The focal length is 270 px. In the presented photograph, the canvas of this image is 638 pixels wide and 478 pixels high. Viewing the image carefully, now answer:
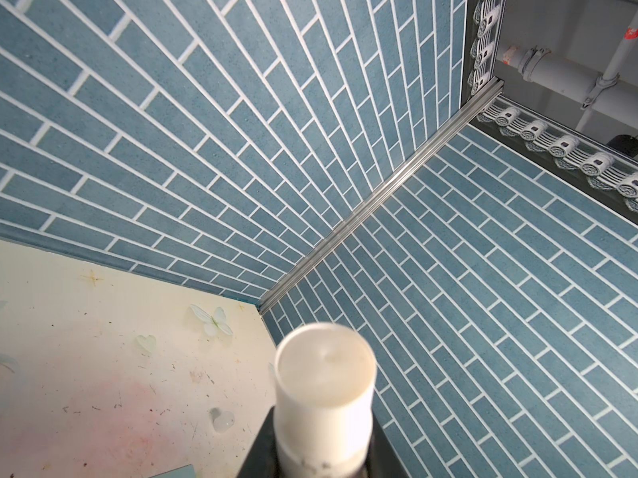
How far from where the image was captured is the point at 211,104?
44.3 cm

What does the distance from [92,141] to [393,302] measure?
69.0cm

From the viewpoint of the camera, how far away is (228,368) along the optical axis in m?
0.552

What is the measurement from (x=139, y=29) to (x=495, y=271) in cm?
78.3

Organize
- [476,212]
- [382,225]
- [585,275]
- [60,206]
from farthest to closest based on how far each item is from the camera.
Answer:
[382,225] → [476,212] → [585,275] → [60,206]

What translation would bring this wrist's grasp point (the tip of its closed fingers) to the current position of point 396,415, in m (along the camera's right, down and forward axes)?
(0.192, 0.351, 0.544)

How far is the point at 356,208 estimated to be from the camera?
0.845 m

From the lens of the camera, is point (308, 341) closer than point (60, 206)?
Yes

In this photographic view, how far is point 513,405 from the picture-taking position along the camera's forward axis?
550mm

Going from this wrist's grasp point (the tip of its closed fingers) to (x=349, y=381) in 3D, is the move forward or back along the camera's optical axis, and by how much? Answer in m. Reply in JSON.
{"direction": "back", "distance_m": 0.035}

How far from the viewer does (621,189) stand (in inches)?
23.79

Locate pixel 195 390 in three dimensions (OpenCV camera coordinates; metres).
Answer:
(-0.216, 0.250, 0.452)

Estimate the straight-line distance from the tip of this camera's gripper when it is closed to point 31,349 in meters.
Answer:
0.416

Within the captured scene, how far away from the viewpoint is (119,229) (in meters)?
0.486

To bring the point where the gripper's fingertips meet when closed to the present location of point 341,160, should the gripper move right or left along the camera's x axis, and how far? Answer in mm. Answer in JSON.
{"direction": "right", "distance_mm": 55}

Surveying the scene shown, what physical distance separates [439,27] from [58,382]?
2.757 feet

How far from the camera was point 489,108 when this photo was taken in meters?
0.803

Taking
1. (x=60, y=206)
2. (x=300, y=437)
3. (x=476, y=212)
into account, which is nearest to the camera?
(x=300, y=437)

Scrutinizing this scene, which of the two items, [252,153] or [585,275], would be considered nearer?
[252,153]

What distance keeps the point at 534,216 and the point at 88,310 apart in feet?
3.033

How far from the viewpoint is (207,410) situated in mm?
442

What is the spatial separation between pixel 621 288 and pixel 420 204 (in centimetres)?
44.8

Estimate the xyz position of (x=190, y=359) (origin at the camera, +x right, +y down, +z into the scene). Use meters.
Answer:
(-0.242, 0.213, 0.487)

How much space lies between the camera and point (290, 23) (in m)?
0.434

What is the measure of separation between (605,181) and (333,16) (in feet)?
2.229

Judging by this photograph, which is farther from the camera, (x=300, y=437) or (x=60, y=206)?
(x=60, y=206)

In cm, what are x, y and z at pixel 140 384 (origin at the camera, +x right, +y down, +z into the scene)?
(-26.6, 20.2, 38.4)
